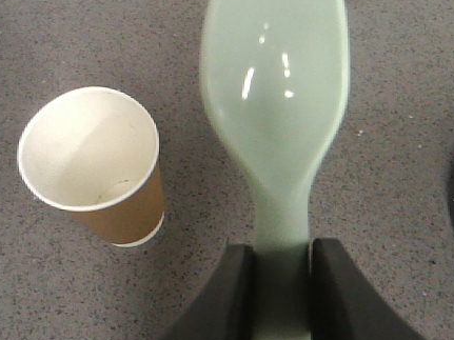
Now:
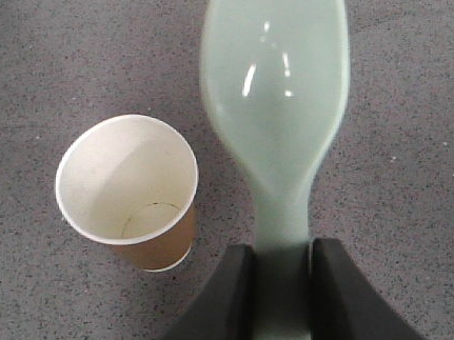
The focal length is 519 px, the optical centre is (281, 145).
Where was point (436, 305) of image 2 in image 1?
[402, 271]
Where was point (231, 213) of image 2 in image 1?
[201, 188]
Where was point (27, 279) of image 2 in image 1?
[0, 257]
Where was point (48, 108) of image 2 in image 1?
[19, 92]
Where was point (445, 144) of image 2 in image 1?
[410, 117]
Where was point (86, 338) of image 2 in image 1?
[60, 312]
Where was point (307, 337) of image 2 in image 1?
moved
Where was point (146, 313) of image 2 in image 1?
[119, 286]
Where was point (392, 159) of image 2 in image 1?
[359, 133]
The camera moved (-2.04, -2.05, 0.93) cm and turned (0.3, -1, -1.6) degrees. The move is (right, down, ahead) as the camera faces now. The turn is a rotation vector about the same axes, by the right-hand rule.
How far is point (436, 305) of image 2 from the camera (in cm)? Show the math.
Same point in image 1: (402, 271)
Lens distortion: small
With the camera's turn undone = (402, 271) rotated by (-0.3, 1, 1.6) degrees = (408, 278)
Disparity in x = 408 - 436 = -28 px
Pixels from centre = 408 - 281 = 127 px
Depth = (focal length * move right - pixels from centre * move ahead) / disparity = (519 * (-2.04) - 127 * 0.93) / (-28) = (-1058.76 - 118.11) / (-28) = -1176.87 / (-28) = 42.0 cm
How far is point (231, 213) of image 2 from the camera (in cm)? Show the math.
Same point in image 1: (201, 188)
Lens distortion: small
With the camera's turn undone = (201, 188) rotated by (-0.3, 1, 1.6) degrees = (209, 189)
Disparity in y = 189 - 213 = -24 px
Pixels from centre = 189 - 145 = 44 px
Depth = (focal length * move down - pixels from centre * move ahead) / disparity = (519 * (-2.05) - 44 * 0.93) / (-24) = (-1063.95 - 40.92) / (-24) = -1104.87 / (-24) = 46.0 cm
